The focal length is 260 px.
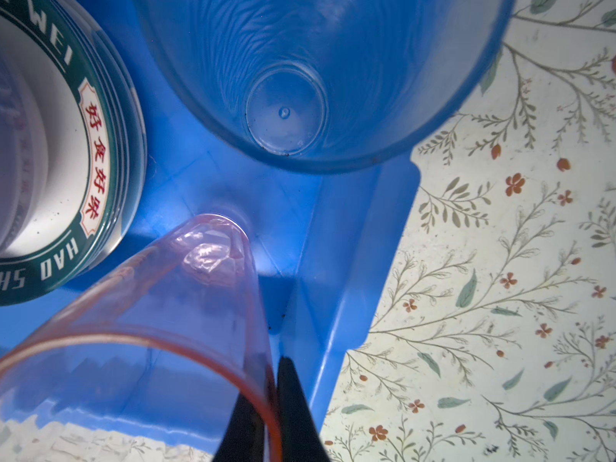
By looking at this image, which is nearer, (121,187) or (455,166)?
(121,187)

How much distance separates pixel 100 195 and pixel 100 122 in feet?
0.133

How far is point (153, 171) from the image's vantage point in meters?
0.184

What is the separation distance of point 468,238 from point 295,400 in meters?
0.220

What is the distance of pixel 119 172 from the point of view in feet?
0.473

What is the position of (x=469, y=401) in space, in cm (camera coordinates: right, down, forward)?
(15.5, 15.6, 28.2)

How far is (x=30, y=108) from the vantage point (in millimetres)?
113

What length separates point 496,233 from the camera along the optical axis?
0.243 metres

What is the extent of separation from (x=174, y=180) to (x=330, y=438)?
10.90 inches

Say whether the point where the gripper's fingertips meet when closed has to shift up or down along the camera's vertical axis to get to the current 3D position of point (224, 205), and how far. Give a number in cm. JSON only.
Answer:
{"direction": "up", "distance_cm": 6.8}

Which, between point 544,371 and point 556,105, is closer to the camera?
point 556,105

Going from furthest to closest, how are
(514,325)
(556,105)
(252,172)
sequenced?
(514,325), (556,105), (252,172)

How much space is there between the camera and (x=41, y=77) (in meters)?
0.132

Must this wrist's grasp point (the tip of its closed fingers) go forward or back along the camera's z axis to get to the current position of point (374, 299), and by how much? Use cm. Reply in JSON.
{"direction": "forward", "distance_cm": 3.8}

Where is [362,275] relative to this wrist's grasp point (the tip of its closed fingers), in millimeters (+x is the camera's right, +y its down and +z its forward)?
(39, -29, 34)

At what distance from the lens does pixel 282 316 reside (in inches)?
8.98

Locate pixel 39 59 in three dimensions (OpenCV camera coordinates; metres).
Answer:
(-0.157, -0.095, 0.129)

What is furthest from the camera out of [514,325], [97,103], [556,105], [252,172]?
[514,325]

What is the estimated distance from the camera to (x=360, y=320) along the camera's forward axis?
13.3 cm

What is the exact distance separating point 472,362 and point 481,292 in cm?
6.8

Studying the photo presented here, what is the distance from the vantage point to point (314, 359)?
0.145m

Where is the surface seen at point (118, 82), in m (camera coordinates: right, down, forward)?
(-0.119, -0.088, 0.146)

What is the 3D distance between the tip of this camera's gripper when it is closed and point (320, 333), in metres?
0.053

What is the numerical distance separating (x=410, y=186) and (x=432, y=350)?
7.86 inches

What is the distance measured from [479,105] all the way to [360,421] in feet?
0.934

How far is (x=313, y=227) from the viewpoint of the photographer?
0.206m

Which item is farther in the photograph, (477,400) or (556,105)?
(477,400)
